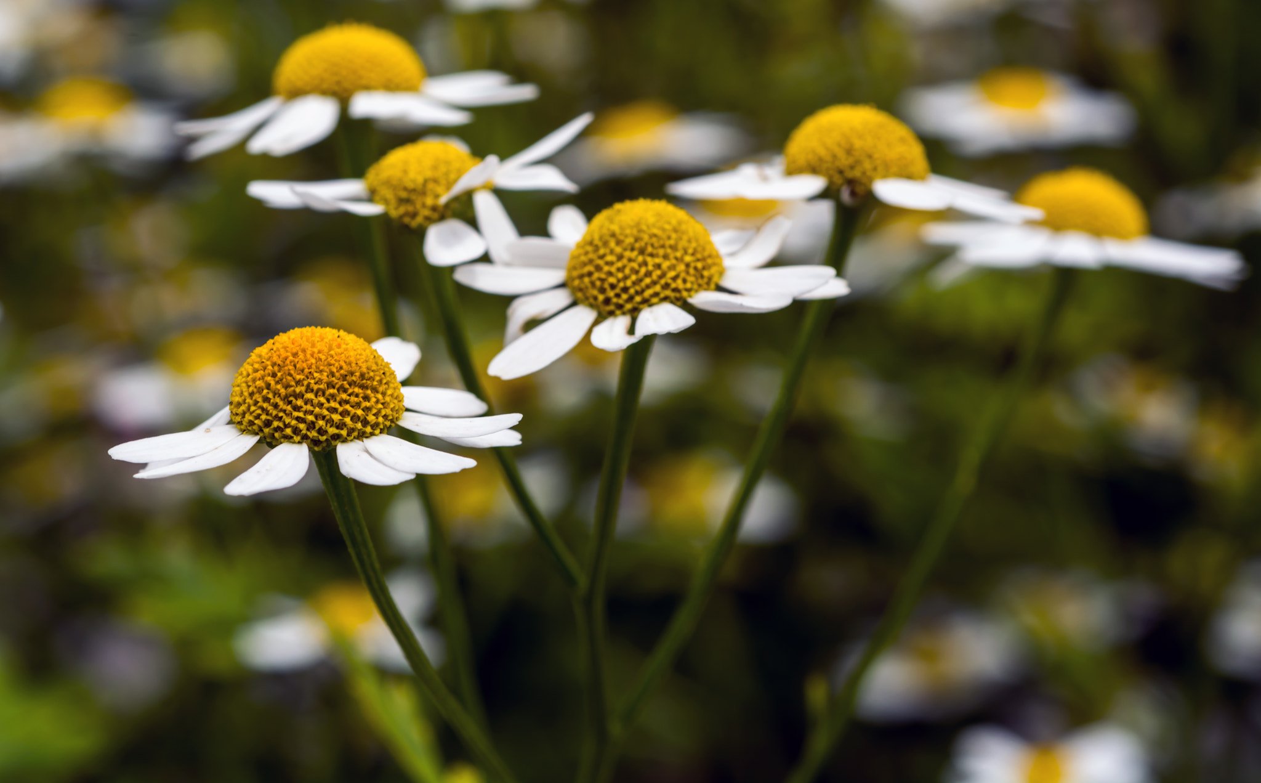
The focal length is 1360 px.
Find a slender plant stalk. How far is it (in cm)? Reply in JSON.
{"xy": [475, 385], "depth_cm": 8.2}
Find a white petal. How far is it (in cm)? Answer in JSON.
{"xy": [175, 444], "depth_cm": 7.2}
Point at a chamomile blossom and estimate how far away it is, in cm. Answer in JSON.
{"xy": [326, 417], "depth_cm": 7.0}
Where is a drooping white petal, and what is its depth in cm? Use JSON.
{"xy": [542, 344], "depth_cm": 7.8}
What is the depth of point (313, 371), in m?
0.070
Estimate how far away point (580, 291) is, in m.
0.079
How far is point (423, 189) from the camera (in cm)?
8.3
